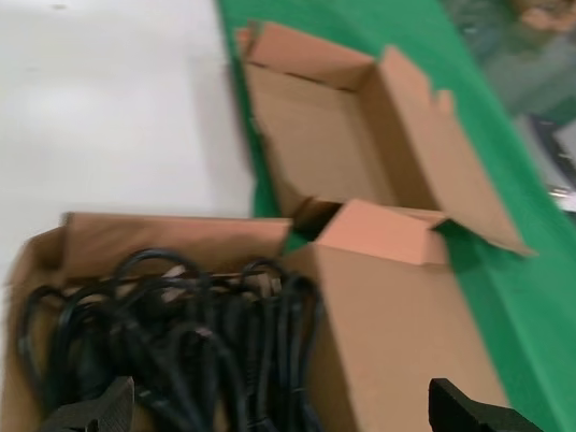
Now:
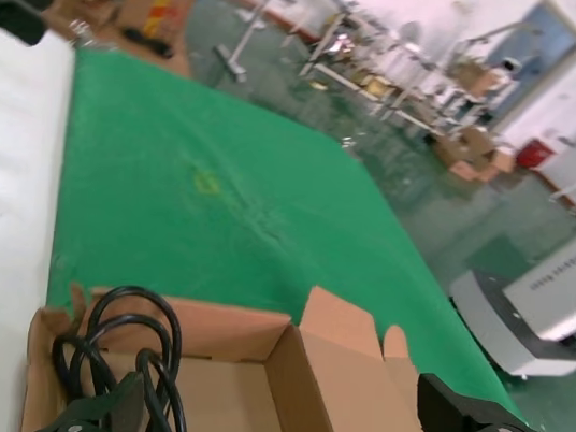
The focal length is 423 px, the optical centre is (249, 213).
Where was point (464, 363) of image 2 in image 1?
[495, 126]
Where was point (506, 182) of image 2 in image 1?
out of view
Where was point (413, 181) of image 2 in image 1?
[479, 31]
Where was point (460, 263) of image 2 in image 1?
[517, 116]
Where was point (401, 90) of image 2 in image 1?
out of view
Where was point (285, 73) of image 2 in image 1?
out of view
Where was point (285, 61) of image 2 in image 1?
out of view
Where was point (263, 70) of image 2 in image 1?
out of view
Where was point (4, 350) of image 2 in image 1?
[211, 60]
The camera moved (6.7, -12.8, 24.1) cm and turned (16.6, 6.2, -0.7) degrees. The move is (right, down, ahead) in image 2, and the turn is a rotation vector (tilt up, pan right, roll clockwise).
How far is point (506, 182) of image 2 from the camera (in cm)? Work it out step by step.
Match in image 1: out of view, so can't triangulate
Depth by eye ≈ 535.5 cm
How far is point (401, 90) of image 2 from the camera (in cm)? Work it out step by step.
Match in image 1: out of view, so can't triangulate
Depth by eye ≈ 487.8 cm
